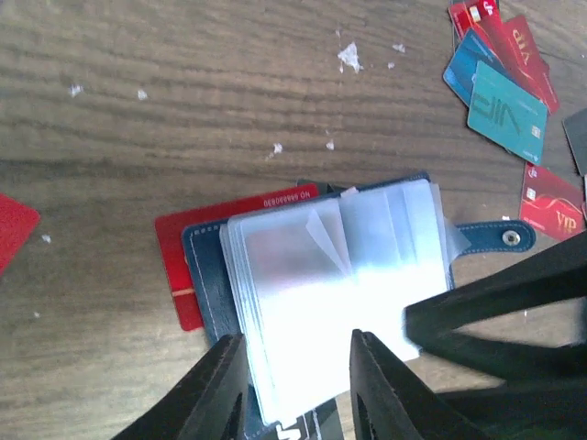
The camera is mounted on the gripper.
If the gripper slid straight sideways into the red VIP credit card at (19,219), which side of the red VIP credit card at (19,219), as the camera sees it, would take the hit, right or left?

right

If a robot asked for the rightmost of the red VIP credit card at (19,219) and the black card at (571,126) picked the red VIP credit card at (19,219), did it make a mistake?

yes

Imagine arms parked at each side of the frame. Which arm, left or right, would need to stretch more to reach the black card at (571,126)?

left

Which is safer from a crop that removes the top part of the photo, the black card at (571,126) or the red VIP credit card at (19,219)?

the red VIP credit card

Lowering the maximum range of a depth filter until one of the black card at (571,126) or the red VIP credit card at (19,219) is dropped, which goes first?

the black card

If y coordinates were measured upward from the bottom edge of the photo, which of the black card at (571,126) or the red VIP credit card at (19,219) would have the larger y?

the black card

